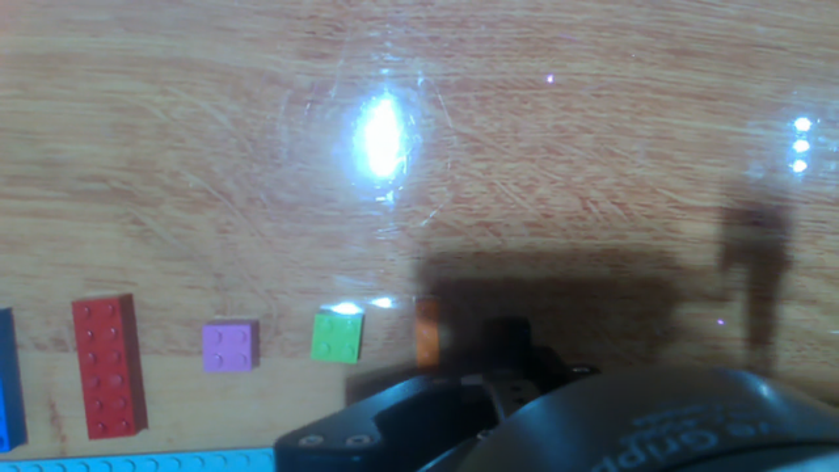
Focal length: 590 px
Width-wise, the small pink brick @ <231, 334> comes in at 18 mm.
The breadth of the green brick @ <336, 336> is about 16 mm.
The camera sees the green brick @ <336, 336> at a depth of 207 mm.
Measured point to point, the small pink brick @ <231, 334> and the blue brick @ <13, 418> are 82 mm apart.
